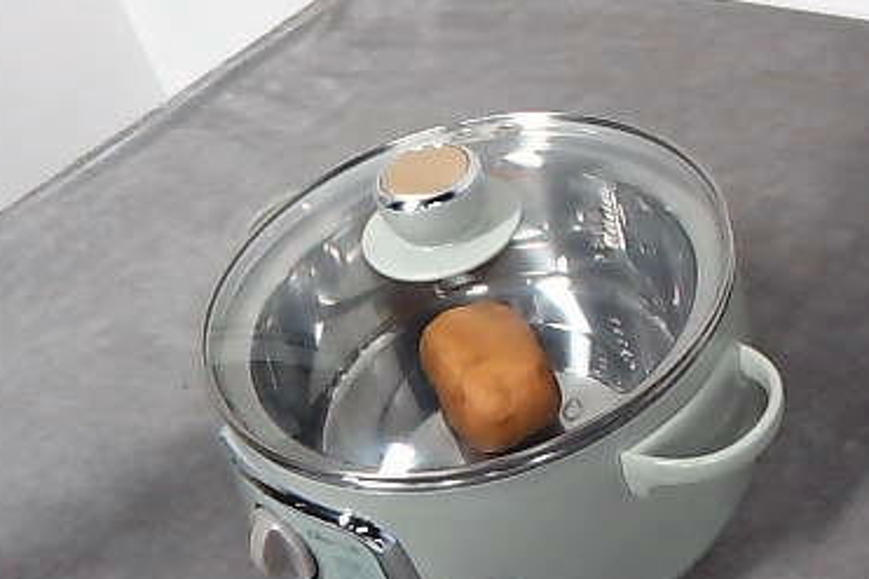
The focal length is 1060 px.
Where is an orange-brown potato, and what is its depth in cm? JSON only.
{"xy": [486, 364], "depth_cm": 48.0}
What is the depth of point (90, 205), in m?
0.864
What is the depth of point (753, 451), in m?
0.388
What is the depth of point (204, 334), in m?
0.485
